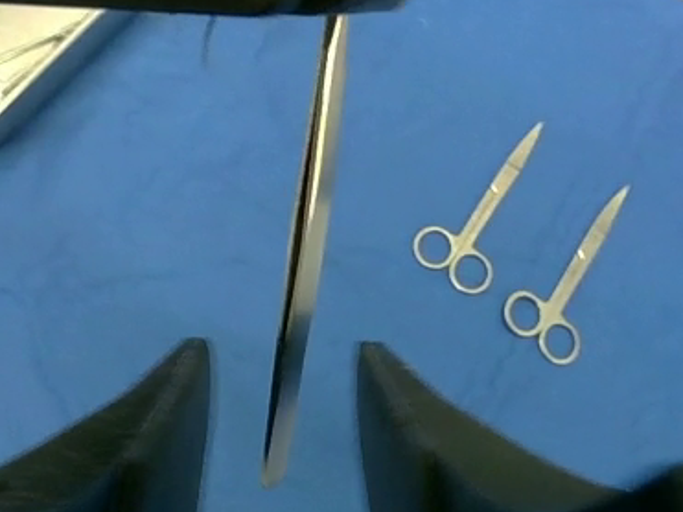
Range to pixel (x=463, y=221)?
18.1 inches
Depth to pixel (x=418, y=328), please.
16.8 inches
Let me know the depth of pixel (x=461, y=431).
3.7 inches
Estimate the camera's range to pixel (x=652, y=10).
22.1 inches
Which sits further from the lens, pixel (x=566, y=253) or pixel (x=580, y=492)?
Pixel (x=566, y=253)
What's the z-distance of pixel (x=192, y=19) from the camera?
18.4 inches
